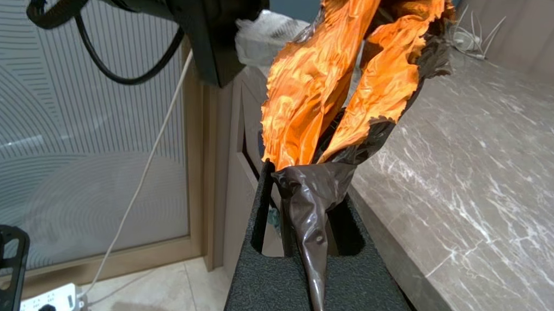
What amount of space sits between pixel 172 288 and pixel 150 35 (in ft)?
2.66

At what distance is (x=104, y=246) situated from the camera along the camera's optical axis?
1077 mm

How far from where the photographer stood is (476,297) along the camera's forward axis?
272 mm

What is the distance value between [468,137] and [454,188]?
0.12 metres

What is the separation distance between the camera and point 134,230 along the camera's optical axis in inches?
42.89

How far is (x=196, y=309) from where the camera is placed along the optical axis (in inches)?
43.55

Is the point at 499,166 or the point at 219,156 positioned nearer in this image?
the point at 499,166

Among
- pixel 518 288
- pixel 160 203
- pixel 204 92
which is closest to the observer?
pixel 518 288

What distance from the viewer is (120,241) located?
1090mm

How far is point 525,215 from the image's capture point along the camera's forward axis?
356 mm

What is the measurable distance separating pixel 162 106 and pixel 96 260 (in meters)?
0.57

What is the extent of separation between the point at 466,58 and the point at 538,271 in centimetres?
52.5

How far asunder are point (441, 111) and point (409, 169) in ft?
0.55

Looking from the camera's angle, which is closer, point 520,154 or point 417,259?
point 417,259

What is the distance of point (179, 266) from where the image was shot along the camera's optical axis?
1.22 m

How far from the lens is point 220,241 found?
45.20 inches

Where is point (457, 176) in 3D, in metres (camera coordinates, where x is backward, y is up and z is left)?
(-0.391, -0.023, -0.197)

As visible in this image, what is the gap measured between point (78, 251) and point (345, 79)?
3.863 feet

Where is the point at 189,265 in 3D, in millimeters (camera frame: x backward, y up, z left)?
(-1230, -390, 314)

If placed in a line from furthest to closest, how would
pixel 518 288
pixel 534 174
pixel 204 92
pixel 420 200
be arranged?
pixel 204 92 → pixel 534 174 → pixel 420 200 → pixel 518 288

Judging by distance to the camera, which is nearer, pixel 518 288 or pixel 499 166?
pixel 518 288

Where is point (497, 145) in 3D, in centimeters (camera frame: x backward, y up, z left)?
(-45.4, 1.2, -27.9)

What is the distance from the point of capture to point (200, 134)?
93.8cm
